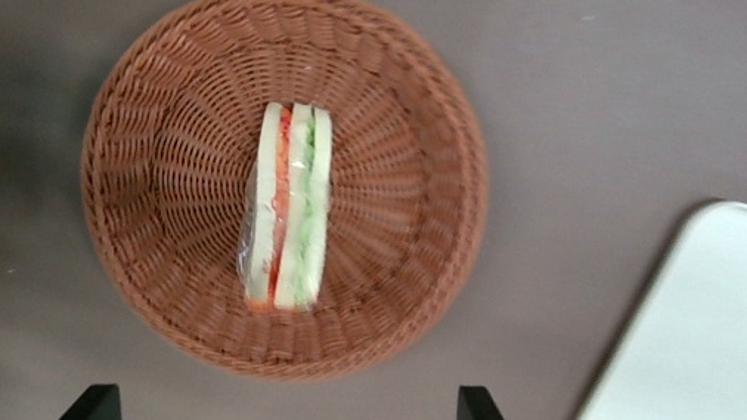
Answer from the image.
If the robot must push one through a tight opening, which is the riskier choice, the sandwich or the basket at (170, 151)? Format: JSON -> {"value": "the basket"}
Is the arm more likely to bump nearby things while moving the basket at (170, 151) than while moving the sandwich? Format: JSON -> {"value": "yes"}
Which edge of the photo, left or right, is the basket at (170, 151) nearer to? Format: JSON -> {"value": "left"}
